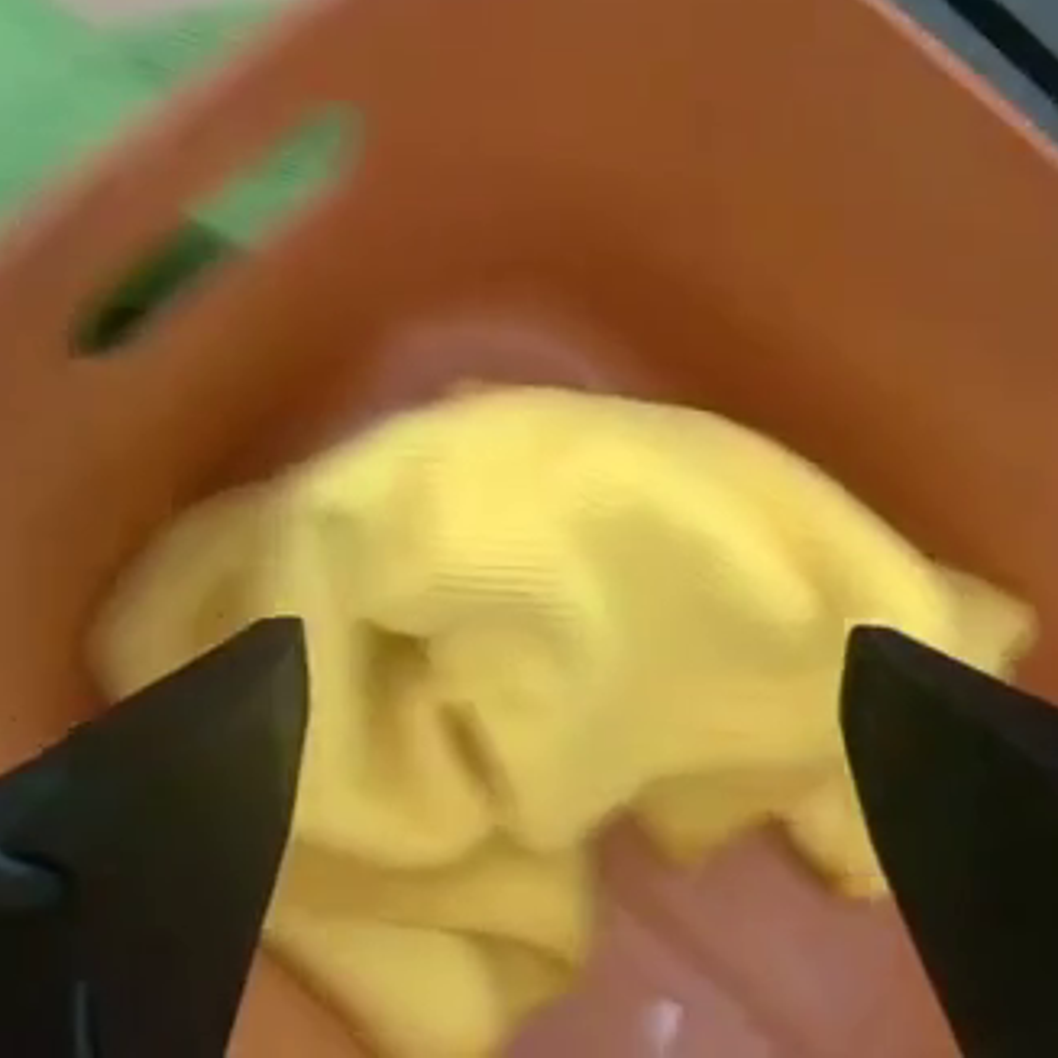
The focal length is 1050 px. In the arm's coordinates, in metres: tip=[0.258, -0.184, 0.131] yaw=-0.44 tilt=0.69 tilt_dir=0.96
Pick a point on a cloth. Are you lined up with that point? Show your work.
Cloth: pixel (580, 577)
Spot straight below the gripper: (502, 715)
Error right in the picture: about 0.010 m
Error up in the picture: about 0.020 m
Picture right, in the arm's axes = (cos(yaw), sin(yaw)) = (cos(-0.44), sin(-0.44)) = (0.905, -0.426)
Picture up, in the arm's axes = (-sin(yaw), cos(yaw)) = (0.426, 0.905)
Move = error right * picture right + error up * picture up = 0.010 * (0.905, -0.426) + 0.020 * (0.426, 0.905) = (0.018, 0.014) m
Goal = tip + move = (0.258, -0.184) + (0.018, 0.014) = (0.276, -0.170) m
Distance to move = sqrt(0.018^2 + 0.014^2) = 0.023 m
Lined up (within 0.02 m)? 0.023 >= 0.02, so no
